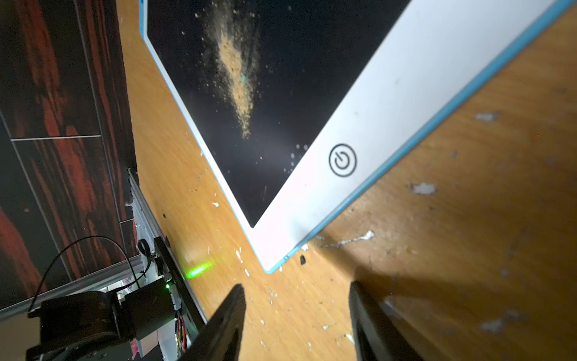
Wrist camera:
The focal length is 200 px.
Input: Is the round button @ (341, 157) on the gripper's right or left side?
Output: Right
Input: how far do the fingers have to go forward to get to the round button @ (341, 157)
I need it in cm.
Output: Roughly 1.8 centimeters
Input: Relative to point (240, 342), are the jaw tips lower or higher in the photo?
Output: Higher
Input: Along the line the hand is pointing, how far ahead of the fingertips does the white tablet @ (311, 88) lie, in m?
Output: Roughly 0.034 meters
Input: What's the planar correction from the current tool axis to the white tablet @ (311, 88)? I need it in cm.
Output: Right: 0.9 centimeters / up: 8.1 centimeters
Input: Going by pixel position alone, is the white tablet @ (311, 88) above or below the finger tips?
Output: Above
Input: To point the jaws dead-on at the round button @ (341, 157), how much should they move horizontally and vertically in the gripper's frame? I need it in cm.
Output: Right: 2.1 centimeters / up: 5.7 centimeters
